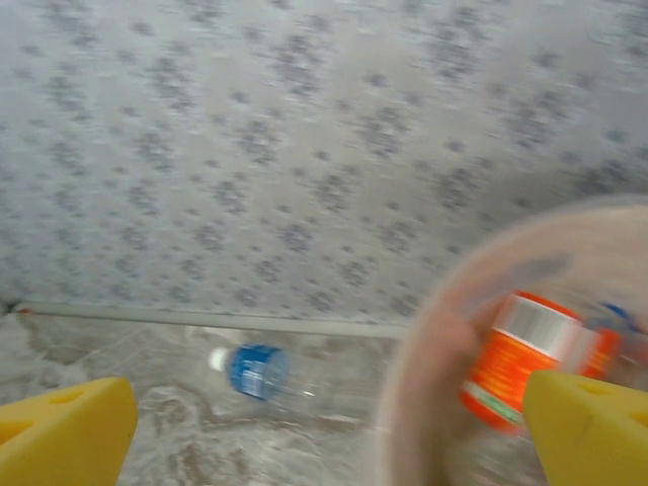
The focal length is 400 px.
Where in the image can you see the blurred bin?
(446, 334)

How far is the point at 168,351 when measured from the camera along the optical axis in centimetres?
59.2

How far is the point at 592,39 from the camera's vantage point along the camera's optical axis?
0.823 feet

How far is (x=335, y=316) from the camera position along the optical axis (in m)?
0.572

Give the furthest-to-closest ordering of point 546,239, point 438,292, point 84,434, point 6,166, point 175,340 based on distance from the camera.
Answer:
point 175,340 → point 6,166 → point 546,239 → point 438,292 → point 84,434

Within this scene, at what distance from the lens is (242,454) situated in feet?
1.534

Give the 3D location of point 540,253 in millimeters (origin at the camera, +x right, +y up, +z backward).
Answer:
(131, -6, -240)

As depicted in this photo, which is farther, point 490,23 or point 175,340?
point 175,340

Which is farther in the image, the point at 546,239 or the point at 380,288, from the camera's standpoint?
the point at 380,288

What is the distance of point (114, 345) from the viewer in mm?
622

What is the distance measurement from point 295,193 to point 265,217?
0.055 m

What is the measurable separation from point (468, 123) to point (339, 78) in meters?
0.107

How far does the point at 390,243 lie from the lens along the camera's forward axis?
43.4cm

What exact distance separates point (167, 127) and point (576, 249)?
35.2 centimetres

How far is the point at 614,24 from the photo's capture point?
243 mm

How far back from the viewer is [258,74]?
1.033ft

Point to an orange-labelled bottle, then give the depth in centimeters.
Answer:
(516, 359), 21.6 centimeters

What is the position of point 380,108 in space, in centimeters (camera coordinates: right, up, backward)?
(4.4, 10.8, -31.6)

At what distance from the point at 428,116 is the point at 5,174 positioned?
49.9cm
